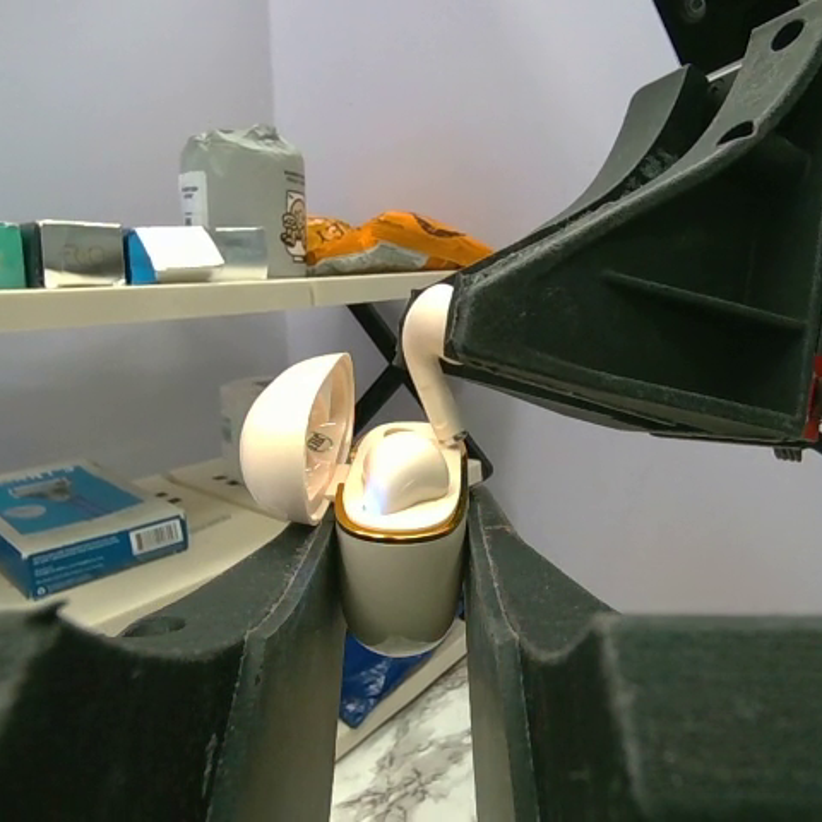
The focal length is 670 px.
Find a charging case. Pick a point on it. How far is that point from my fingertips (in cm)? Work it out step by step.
Where the fingertips would meet: pixel (407, 503), depth ≈ 14.9 cm
Charging case: pixel (303, 466), depth ≈ 10.6 cm
Ahead = object depth - fingertip depth = 10.6 - 14.9 = -4.3 cm
Right of the fingertips ≈ -1.4 cm
Down from the fingertips ≈ -1.1 cm
Straight-line distance = √(ahead² + right² + down²) = √((-4.3)² + (-1.4)² + (-1.1)²) = 4.7 cm
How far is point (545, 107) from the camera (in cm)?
70.9
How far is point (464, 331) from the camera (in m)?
0.121
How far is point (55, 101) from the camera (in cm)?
69.4
